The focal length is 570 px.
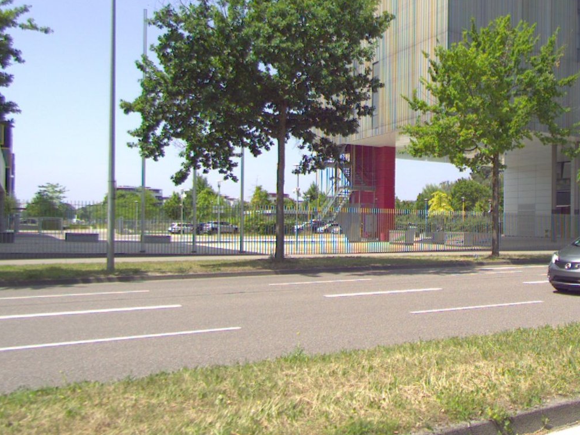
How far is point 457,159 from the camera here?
85.2 feet

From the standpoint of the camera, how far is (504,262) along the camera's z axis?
64.7 feet

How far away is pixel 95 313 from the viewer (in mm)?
9338

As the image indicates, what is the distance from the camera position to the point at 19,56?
16135 millimetres

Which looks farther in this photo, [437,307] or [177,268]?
[177,268]

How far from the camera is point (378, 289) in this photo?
12.0 m

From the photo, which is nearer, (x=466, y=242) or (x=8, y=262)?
(x=8, y=262)

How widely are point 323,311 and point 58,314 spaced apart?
3.95 m

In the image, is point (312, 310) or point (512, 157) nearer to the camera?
point (312, 310)

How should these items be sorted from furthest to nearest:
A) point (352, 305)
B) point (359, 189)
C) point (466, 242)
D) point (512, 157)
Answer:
point (512, 157)
point (359, 189)
point (466, 242)
point (352, 305)

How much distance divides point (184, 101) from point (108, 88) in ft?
7.00

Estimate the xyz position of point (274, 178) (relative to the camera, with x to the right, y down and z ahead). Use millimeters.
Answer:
(-453, -1272, 19687)

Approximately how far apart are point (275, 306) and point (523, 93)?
22490 millimetres

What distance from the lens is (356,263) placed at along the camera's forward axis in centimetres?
1937

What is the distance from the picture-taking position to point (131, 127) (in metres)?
19.3

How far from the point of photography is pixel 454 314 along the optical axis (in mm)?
8267

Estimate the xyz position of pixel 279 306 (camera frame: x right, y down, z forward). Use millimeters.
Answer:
(-150, 1400, 9467)

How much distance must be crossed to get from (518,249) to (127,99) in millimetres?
19016

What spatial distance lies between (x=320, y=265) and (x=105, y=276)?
6.42 m

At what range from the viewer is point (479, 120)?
69.7ft

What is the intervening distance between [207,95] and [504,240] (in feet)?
72.6

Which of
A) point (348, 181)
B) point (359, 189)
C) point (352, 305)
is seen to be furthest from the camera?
point (359, 189)

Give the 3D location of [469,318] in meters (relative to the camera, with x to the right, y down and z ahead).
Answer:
(2.54, 1.39, 7.84)
